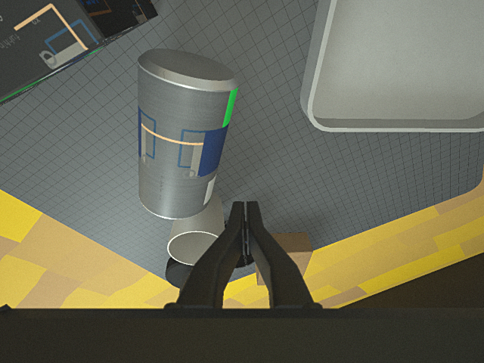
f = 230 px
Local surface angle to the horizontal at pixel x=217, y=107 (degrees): 38
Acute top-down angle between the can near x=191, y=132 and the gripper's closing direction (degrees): 72
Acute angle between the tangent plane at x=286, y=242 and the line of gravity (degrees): 0
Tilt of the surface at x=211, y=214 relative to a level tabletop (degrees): 86
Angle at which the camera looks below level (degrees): 50
